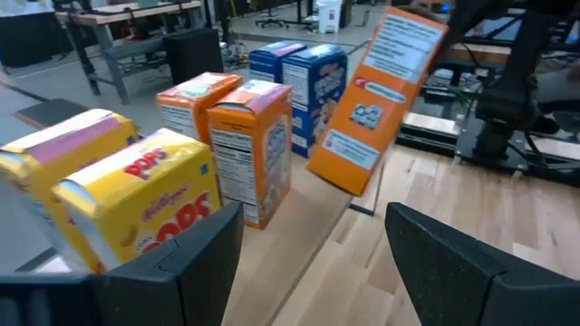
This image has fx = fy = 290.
required lateral move for the tilted box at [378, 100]: right
forward gripper travel left to the tilted box: 9.3 cm
gripper line to the tilted box, vertical (wrist cam): up: 3.0 cm
